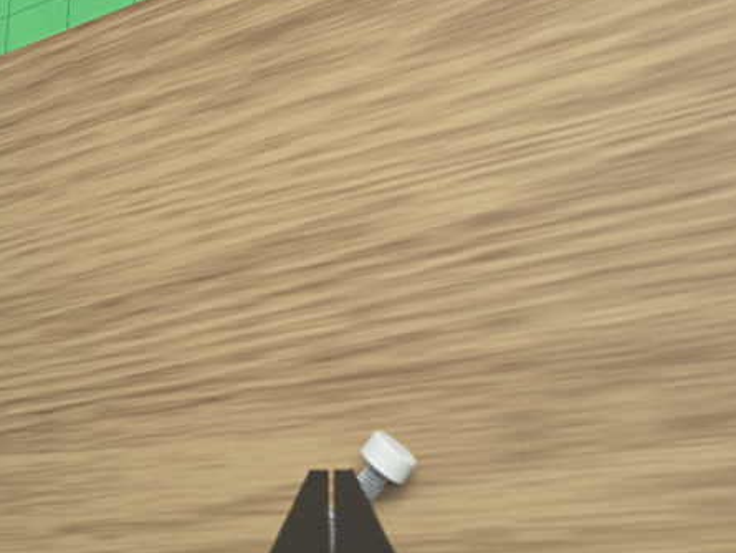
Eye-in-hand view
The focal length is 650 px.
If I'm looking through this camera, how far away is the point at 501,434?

It's about 14.3 centimeters away.

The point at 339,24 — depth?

About 18.3 centimeters from the camera.

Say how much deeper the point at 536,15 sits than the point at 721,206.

Around 2.4 centimeters, I think.

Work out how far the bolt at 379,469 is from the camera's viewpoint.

Maybe 13.8 centimeters.

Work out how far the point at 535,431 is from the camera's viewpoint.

14.1 centimeters, roughly.

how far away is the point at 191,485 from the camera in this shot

Roughly 16.3 centimeters from the viewpoint.

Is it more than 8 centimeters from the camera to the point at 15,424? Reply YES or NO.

YES

